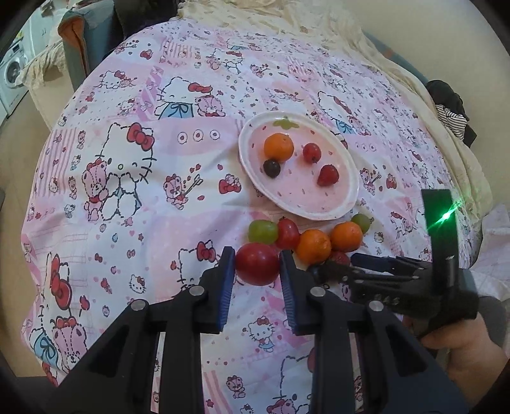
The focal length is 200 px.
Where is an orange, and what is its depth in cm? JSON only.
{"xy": [314, 247], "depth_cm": 20.6}
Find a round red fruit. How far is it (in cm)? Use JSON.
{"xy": [257, 263], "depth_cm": 10.3}
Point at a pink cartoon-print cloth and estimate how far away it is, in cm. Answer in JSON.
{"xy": [142, 190], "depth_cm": 20.3}
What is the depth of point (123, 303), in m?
0.137
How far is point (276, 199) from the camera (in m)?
0.227
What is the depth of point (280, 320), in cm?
16.7
